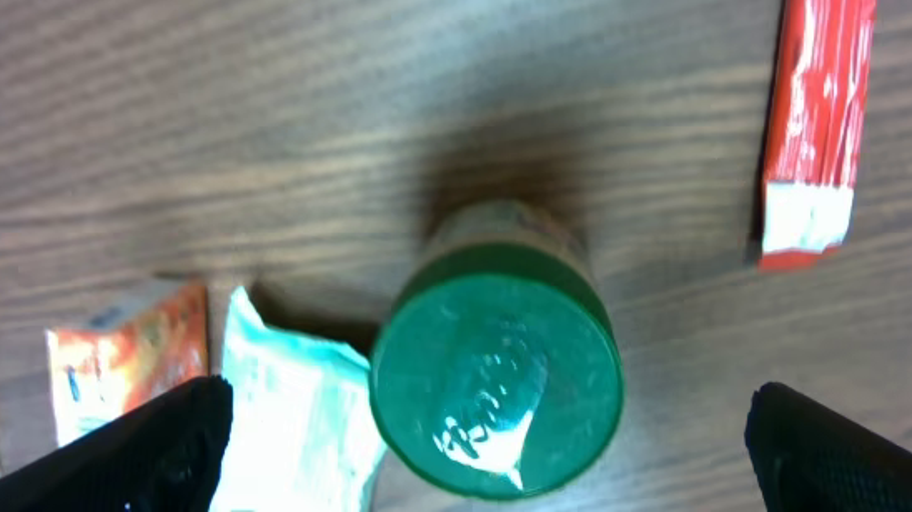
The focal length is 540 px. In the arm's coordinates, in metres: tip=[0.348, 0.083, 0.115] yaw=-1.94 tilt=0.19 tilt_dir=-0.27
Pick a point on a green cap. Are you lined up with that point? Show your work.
Green cap: pixel (495, 356)
Going straight down, the gripper lands at: (496, 322)
Offset right in the image ~ 0.000 m
Offset up in the image ~ -0.009 m
Image right, in the arm's axes = (cos(yaw), sin(yaw)) = (cos(-1.94), sin(-1.94)) = (-0.361, -0.933)
Image up, in the arm's axes = (-sin(yaw), cos(yaw)) = (0.933, -0.361)
Move = offset right * image right + offset up * image up = 0.000 * (-0.361, -0.933) + (-0.009) * (0.933, -0.361) = (-0.008, 0.003) m
New position = tip + move = (0.348, 0.083) + (-0.008, 0.003) = (0.340, 0.086) m
Length of the move = sqrt((-0.008)**2 + 0.003**2) = 0.009 m
Lined up (within 0.02 m)? 0.009 < 0.02, so yes
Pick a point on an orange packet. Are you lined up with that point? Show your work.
Orange packet: pixel (133, 353)
Going straight down, the gripper lands at: (496, 322)
Offset right in the image ~ -0.124 m
Offset up in the image ~ -0.035 m
Image right, in the arm's axes = (cos(yaw), sin(yaw)) = (cos(-1.94), sin(-1.94)) = (-0.361, -0.933)
Image up, in the arm's axes = (-sin(yaw), cos(yaw)) = (0.933, -0.361)
Move = offset right * image right + offset up * image up = -0.124 * (-0.361, -0.933) + (-0.035) * (0.933, -0.361) = (0.012, 0.128) m
New position = tip + move = (0.348, 0.083) + (0.012, 0.128) = (0.360, 0.211) m
Length of the move = sqrt(0.012**2 + 0.128**2) = 0.129 m
Lined up (within 0.02 m)? 0.129 >= 0.02, so no
